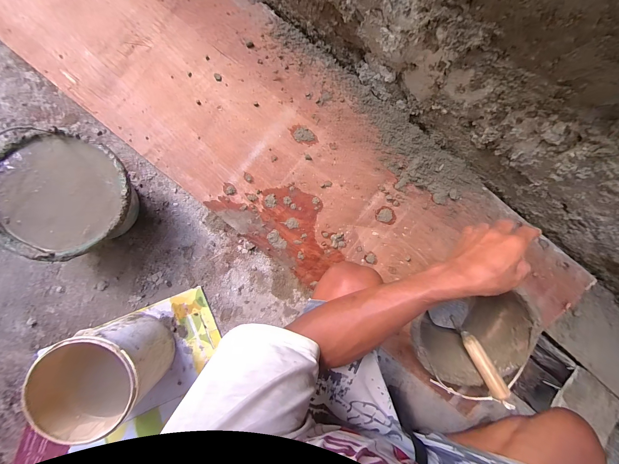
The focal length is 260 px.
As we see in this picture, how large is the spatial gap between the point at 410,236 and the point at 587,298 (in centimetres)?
50.1

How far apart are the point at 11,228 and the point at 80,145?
196 millimetres

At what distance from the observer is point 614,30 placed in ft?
1.072

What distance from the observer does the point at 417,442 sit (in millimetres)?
449

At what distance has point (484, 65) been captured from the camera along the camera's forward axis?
46.4 centimetres

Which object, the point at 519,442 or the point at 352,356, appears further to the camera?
the point at 519,442

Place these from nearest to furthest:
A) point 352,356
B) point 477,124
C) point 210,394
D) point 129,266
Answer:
point 210,394, point 352,356, point 477,124, point 129,266

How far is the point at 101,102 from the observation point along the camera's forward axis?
0.642m

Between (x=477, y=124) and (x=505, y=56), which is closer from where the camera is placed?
(x=505, y=56)

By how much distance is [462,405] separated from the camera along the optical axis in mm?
692

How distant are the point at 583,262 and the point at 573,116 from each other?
17.63 inches

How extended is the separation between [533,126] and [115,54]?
3.066ft

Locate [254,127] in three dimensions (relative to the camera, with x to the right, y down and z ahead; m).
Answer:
(-0.138, -0.262, 0.663)

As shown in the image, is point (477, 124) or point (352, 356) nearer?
point (352, 356)

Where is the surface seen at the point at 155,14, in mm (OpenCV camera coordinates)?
(-375, -530, 643)

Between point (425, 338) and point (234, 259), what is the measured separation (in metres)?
0.500

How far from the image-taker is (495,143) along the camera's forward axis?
1.871 ft

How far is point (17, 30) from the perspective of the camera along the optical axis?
0.625 metres

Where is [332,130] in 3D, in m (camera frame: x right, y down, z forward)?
(0.059, -0.254, 0.663)

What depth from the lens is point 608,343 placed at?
709 millimetres

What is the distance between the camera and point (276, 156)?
0.665m

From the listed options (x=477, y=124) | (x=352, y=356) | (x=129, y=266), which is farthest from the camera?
(x=129, y=266)

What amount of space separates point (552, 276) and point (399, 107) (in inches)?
22.76
